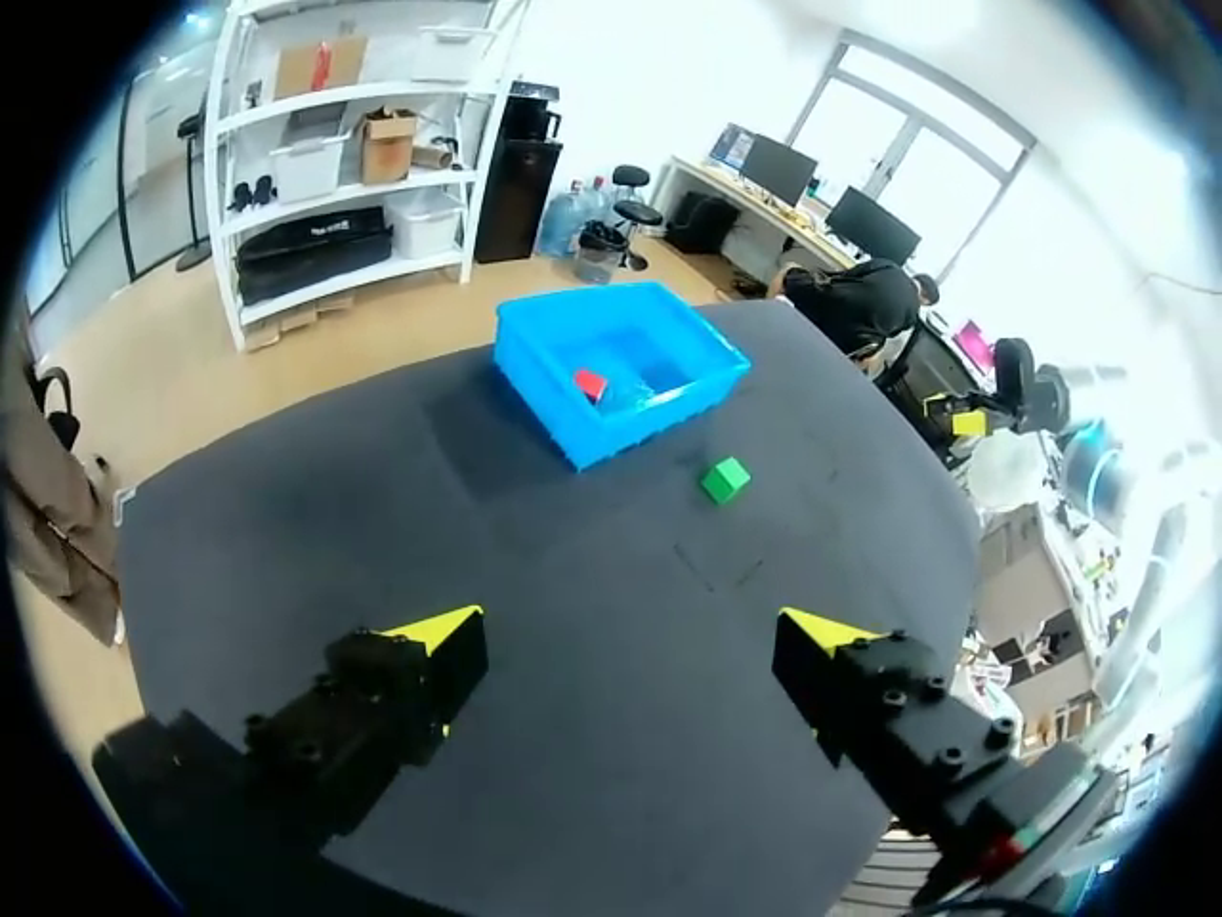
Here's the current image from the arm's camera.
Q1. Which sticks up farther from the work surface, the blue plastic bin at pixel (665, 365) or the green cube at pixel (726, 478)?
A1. It's the blue plastic bin.

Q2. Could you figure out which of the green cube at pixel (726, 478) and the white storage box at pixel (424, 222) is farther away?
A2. That would be the white storage box.

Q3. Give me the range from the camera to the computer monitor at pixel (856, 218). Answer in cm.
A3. I'd say 197.9 cm.

